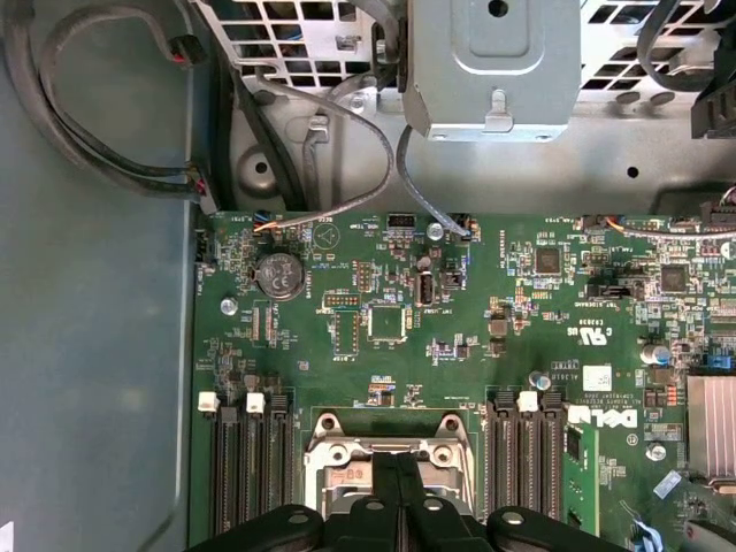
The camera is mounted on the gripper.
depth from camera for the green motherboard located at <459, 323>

208 millimetres

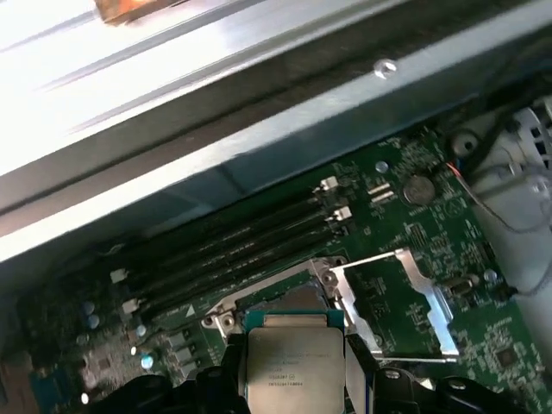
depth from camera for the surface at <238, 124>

80 millimetres

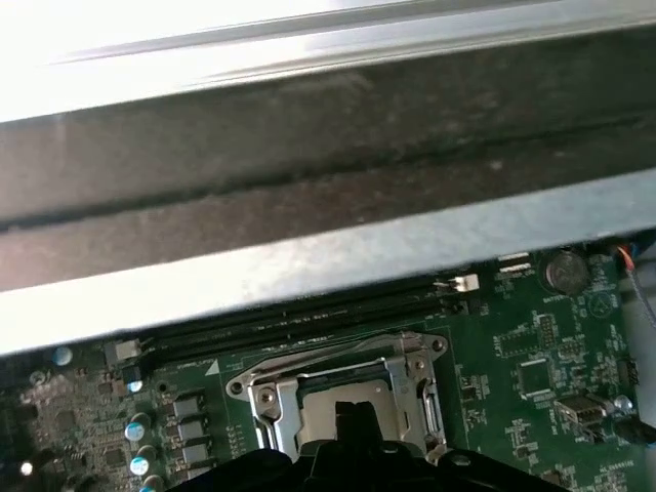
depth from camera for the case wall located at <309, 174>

35 millimetres

